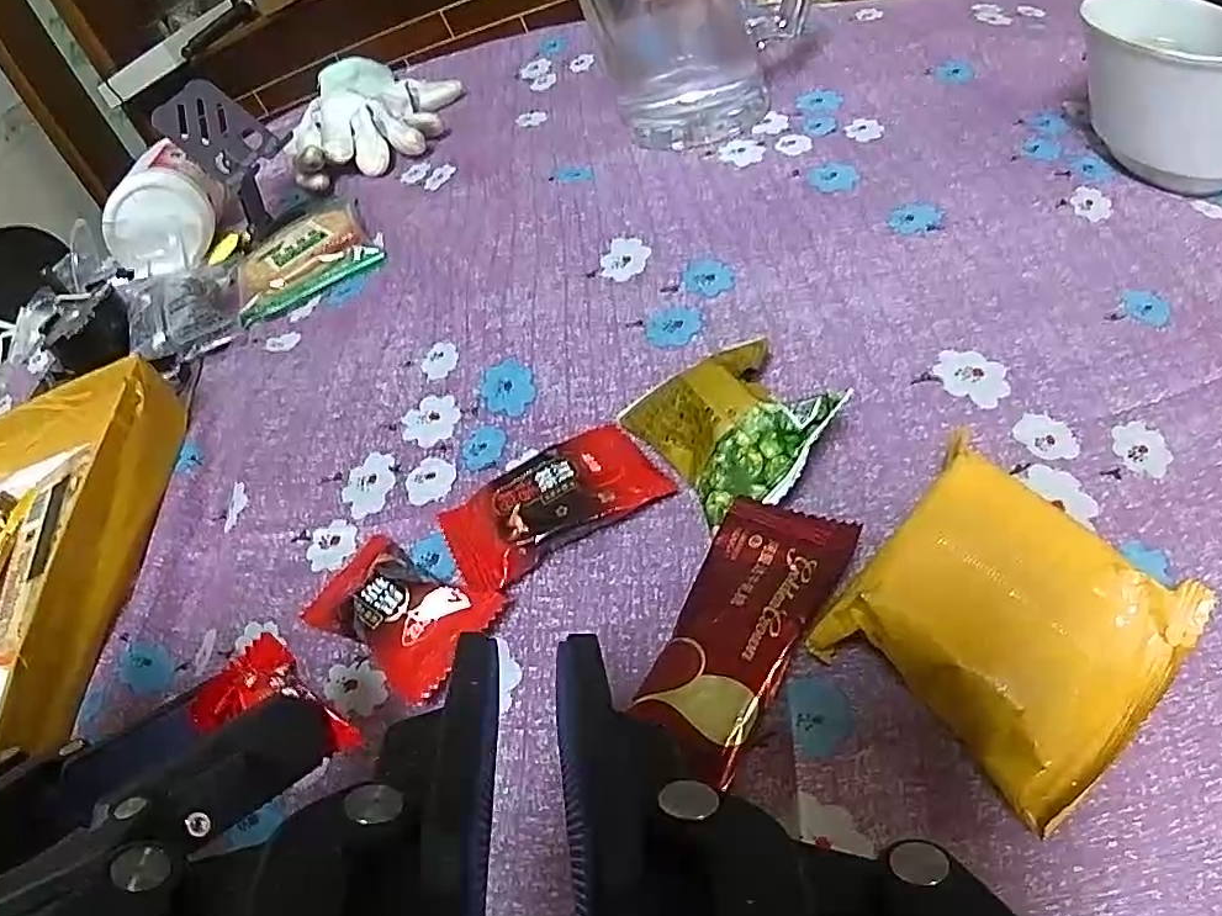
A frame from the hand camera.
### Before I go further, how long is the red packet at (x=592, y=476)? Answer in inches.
2.5 in.

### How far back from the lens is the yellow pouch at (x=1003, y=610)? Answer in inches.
4.9 in.

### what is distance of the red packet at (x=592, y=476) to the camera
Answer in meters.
0.213 m.

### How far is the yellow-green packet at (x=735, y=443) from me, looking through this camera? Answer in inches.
7.4 in.

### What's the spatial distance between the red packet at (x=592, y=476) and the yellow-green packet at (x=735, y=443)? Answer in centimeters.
4.3 cm.

